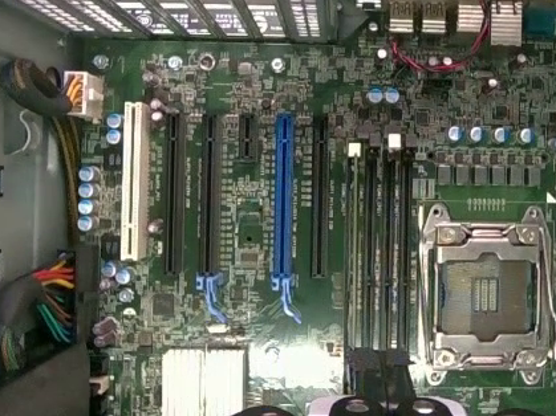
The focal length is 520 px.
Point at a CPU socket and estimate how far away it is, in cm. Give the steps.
Location: (488, 317)
Edge pixels: (488, 223), (488, 368)
Size in pixels = 368 - 223 = 145 px
Real size: about 8.3 cm
Distance = focal length * real size / size in pixels = 520 * 8.3 / 145 = 29.8 cm
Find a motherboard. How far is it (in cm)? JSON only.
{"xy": [299, 204], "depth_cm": 30.0}
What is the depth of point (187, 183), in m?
0.299
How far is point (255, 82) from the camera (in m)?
0.301
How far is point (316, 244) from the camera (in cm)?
29.3
